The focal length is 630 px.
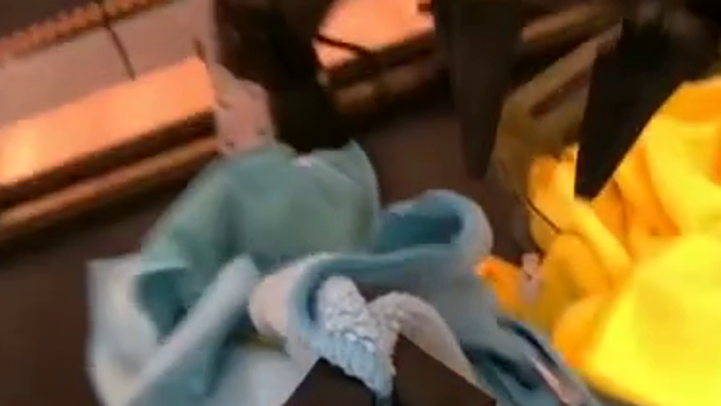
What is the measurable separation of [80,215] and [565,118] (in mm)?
429

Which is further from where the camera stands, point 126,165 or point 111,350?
point 126,165

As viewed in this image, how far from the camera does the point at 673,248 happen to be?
0.33m

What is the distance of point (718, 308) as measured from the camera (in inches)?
11.60

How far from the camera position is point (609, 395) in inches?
11.90

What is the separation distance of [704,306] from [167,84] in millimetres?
546

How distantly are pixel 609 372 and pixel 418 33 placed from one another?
0.39 meters

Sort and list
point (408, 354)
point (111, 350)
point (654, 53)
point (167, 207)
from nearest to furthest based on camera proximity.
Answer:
point (408, 354), point (654, 53), point (111, 350), point (167, 207)

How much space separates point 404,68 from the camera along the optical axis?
1.917ft

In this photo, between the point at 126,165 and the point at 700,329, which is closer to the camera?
the point at 700,329

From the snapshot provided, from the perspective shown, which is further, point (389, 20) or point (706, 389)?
point (389, 20)

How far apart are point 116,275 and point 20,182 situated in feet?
0.58

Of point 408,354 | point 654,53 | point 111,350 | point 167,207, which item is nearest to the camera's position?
point 408,354

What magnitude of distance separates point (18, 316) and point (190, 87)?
0.28m

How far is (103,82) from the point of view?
2018 mm

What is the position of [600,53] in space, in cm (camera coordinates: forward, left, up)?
(29.7, -10.7, 6.7)

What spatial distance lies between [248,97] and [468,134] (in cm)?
37.1

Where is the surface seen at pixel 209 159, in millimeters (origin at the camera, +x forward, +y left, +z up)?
(577, 141, 40)

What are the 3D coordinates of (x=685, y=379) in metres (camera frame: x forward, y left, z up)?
(0.290, -0.148, -0.081)

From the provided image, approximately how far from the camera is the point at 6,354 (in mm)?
510

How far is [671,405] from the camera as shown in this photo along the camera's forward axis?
0.29 meters

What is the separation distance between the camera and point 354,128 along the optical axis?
577mm

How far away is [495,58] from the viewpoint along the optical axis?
255 millimetres
